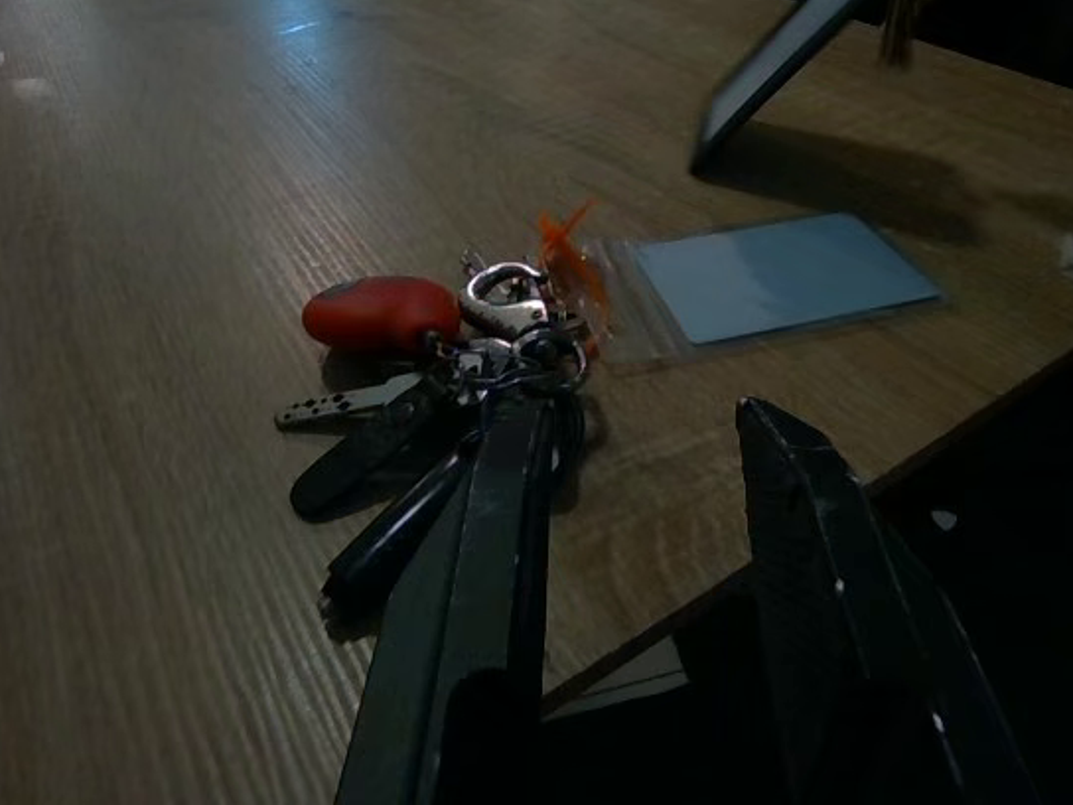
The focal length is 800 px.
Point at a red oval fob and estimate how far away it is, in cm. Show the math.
Pixel: (385, 312)
Endpoints: (302, 315), (458, 315)
Span in the image = 458 - 302 = 156 px
Actual span ≈ 4.4 cm
Distance = focal length · actual span / span in the image = 800 · 4.4 / 156 = 22.6 cm
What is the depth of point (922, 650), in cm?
6.9
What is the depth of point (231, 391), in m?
0.218
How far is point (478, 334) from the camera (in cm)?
23.4
